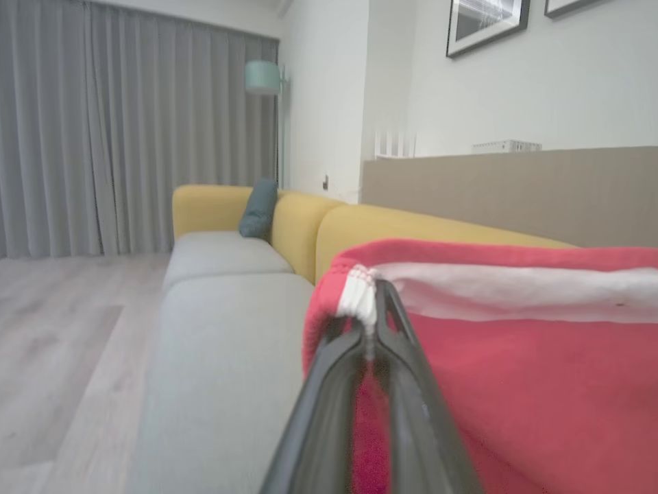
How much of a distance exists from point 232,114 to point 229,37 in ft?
2.320

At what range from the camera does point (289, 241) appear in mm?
1893

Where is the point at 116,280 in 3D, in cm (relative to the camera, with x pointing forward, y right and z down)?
(250.5, -150.0, 24.3)

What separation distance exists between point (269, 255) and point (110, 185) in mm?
2142

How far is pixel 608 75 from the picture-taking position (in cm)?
88.1

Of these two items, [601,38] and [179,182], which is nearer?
[601,38]

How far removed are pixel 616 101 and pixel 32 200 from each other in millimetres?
3877

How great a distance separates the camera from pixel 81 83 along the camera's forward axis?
116.80 inches

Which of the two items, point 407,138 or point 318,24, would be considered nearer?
point 407,138

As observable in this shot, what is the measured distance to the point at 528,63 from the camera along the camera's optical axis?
3.743ft

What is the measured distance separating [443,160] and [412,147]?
0.664 meters

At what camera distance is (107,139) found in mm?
3125

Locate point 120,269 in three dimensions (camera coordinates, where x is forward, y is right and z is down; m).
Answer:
(2.796, -1.634, 0.179)

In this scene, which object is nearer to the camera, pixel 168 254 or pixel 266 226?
pixel 266 226

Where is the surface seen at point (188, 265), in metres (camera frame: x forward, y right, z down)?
(1.618, -0.642, 0.086)

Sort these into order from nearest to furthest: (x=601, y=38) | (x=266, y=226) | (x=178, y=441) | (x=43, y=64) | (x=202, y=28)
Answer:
(x=178, y=441), (x=601, y=38), (x=266, y=226), (x=43, y=64), (x=202, y=28)

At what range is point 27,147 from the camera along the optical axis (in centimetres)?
289.4

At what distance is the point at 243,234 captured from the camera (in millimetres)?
2291

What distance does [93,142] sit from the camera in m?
3.065

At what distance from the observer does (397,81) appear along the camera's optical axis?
1.805m

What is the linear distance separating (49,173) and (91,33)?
1204 millimetres

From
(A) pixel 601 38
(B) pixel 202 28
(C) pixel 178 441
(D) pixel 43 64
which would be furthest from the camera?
(B) pixel 202 28

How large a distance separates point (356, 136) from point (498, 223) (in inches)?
43.13
